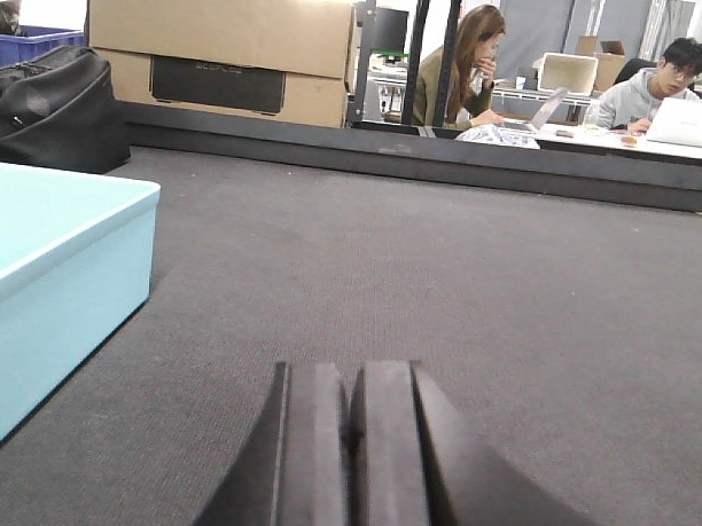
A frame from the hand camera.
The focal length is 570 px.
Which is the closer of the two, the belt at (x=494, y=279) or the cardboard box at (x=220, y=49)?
That's the belt.
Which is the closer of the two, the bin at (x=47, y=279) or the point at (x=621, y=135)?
That's the bin at (x=47, y=279).
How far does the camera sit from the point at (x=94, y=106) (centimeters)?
The depth is 85.2 cm.
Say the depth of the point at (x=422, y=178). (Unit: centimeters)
It's about 106.3 cm away.
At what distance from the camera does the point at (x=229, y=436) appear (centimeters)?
Somewhere near 35.1 cm.
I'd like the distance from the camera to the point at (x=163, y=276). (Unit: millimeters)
That's 551 mm.
